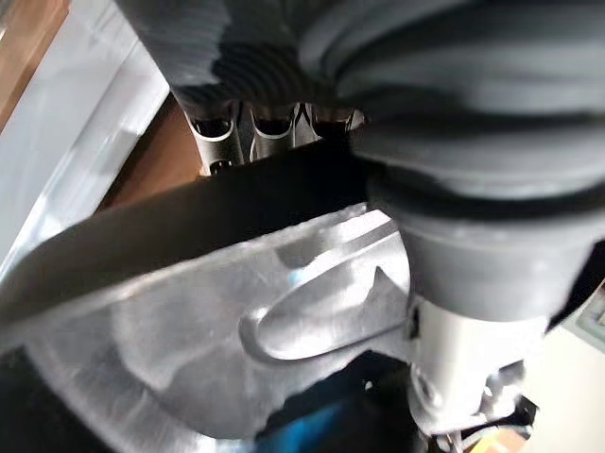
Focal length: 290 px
Okay, the surface at <126, 417> versus the surface at <257, 180>: which one's closer to the camera?
Answer:
the surface at <257, 180>
What is the distance between the camera and the surface at <10, 396>?
Answer:
about 8.7 centimeters
Please tell me whether the surface at <31, 361> or the surface at <157, 315> is farther from the camera.
Answer:
the surface at <157, 315>
How far is the surface at <159, 331> from me, looking through this camera?
Answer:
about 12.5 centimeters
